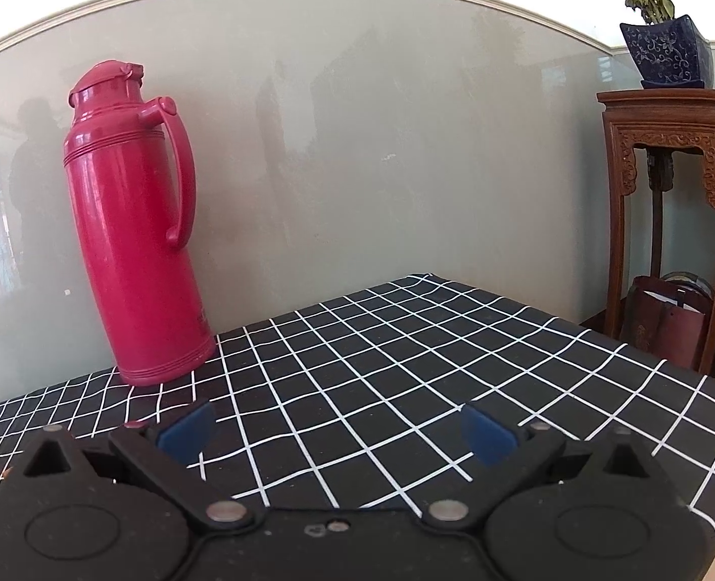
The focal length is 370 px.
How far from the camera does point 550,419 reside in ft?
0.754

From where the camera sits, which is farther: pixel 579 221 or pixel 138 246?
pixel 579 221

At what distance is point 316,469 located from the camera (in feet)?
0.743

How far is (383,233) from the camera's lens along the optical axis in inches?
23.22

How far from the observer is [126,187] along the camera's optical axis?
0.327 metres

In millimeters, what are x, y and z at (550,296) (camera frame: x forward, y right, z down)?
(795, 447, 9)

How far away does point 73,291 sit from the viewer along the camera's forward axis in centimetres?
41.3

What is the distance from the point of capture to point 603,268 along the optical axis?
885mm

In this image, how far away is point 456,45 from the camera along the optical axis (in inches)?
22.80

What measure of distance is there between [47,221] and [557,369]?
2.043ft

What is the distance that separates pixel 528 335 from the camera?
351 millimetres

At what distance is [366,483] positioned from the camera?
20.9 cm

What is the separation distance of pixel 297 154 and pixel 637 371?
19.29 inches

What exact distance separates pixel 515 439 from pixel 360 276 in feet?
1.656

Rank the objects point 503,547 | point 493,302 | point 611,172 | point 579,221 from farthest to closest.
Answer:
point 579,221 > point 611,172 > point 493,302 > point 503,547

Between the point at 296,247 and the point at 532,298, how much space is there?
0.535 m

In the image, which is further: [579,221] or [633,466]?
[579,221]

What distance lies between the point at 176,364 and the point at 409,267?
0.393 m

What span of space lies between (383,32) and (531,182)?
422 mm

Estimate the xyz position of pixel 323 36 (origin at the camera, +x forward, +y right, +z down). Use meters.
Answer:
(0.486, -0.047, -0.395)

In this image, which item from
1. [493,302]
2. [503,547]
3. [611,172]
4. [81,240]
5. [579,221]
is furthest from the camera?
[579,221]

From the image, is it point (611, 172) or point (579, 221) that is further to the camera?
point (579, 221)

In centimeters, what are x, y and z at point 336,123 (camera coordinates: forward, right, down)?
(52.5, -2.9, -25.1)
